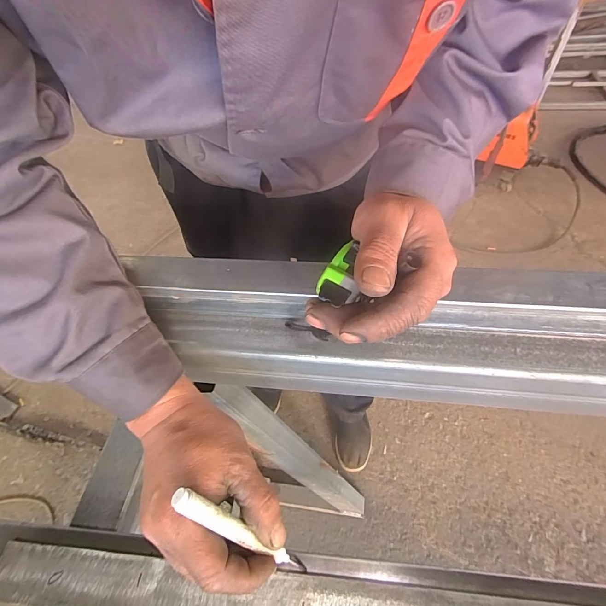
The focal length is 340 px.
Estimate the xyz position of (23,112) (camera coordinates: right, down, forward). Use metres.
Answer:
(-0.190, -0.130, 0.233)

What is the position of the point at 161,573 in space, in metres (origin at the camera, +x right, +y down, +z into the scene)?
(-0.108, 0.207, 0.261)

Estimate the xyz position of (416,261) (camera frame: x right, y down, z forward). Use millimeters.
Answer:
(66, -24, 200)

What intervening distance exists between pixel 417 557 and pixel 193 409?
920mm

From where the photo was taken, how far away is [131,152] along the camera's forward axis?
1.954 metres

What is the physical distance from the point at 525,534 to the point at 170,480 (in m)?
1.055

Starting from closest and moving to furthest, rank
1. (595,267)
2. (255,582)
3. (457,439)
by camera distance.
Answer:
(255,582) < (457,439) < (595,267)

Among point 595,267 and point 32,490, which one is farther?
point 595,267

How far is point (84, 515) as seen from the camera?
306 mm

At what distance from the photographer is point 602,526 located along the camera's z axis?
0.889 m

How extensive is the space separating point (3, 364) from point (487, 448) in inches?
44.99

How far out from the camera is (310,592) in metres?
0.249

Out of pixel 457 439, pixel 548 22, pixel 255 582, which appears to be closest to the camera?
pixel 255 582

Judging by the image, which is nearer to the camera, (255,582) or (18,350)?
(255,582)

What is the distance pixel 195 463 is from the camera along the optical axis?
22.6 cm

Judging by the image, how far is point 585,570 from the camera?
32.66 inches

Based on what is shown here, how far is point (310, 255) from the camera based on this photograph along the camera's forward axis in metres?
0.557

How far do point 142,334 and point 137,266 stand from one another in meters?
0.083

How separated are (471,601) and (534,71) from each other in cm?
39.0

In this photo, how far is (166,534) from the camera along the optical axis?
0.688 feet

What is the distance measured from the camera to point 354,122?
0.983 feet

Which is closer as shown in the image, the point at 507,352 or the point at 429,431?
the point at 507,352

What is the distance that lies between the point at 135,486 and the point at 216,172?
36.8 cm
